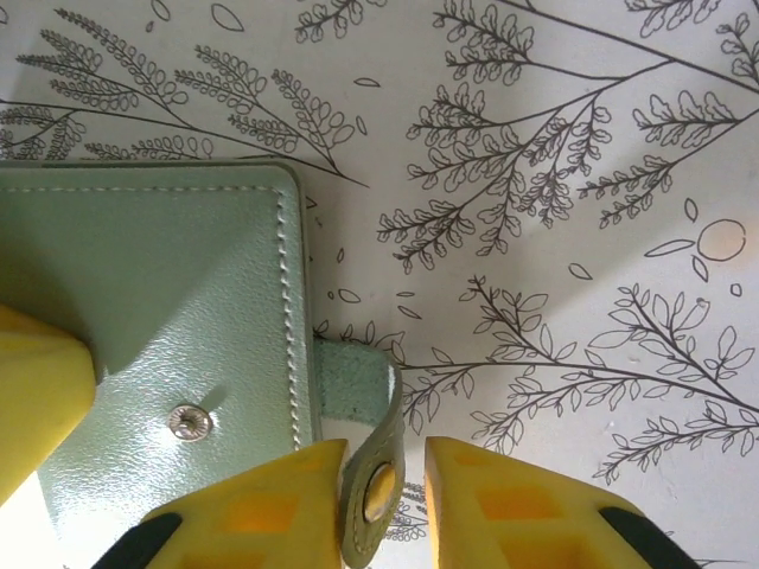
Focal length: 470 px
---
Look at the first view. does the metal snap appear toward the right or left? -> left
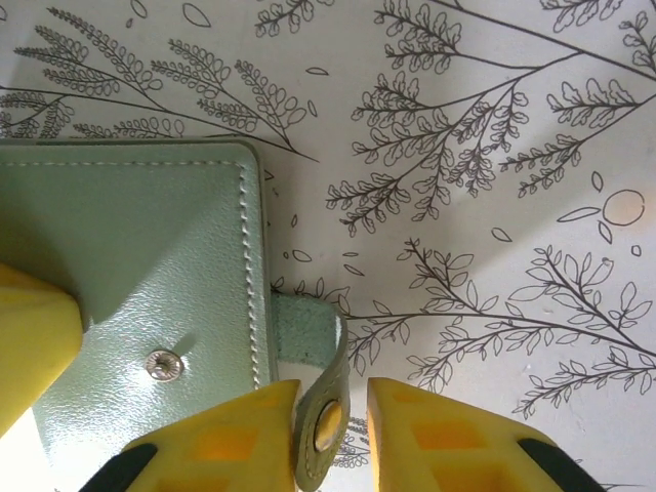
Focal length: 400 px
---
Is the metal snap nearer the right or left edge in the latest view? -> left
